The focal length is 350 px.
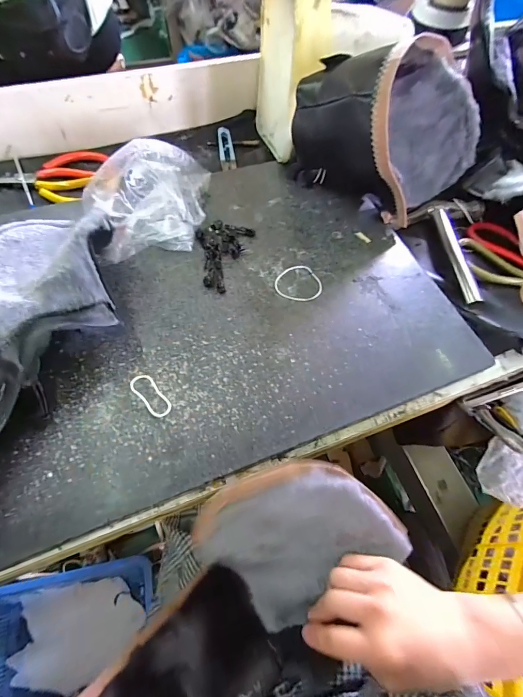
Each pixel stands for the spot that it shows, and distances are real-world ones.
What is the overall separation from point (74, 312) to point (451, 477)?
34.75 inches

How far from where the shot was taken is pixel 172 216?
42.6 cm

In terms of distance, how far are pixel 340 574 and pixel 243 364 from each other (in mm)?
205

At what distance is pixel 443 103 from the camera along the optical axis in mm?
453

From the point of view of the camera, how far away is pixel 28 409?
324mm

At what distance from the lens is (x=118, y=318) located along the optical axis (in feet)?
1.146

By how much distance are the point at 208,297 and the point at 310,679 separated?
0.398 metres

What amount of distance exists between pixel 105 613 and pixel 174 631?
73.0 centimetres

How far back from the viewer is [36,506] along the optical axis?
0.293 m

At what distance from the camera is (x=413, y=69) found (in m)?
0.403

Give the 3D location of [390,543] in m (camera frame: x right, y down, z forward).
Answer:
(0.115, 0.174, 0.313)

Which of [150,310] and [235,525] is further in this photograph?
[150,310]

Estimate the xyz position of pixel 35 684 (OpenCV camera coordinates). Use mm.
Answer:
(-545, 814, 850)

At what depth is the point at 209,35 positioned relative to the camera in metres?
1.504

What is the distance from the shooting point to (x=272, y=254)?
0.444 m

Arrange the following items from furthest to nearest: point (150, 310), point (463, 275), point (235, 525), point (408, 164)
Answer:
point (408, 164) > point (463, 275) > point (150, 310) > point (235, 525)

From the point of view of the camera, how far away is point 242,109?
0.590 m

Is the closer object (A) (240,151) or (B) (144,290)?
(B) (144,290)

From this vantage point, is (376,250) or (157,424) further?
(376,250)

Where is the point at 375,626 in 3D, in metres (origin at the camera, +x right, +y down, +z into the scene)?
(0.082, 0.201, 0.254)

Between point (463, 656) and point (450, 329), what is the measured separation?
11.77 inches

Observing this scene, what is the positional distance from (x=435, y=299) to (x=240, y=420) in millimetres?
282

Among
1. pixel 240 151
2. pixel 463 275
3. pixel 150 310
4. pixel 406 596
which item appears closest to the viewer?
pixel 406 596
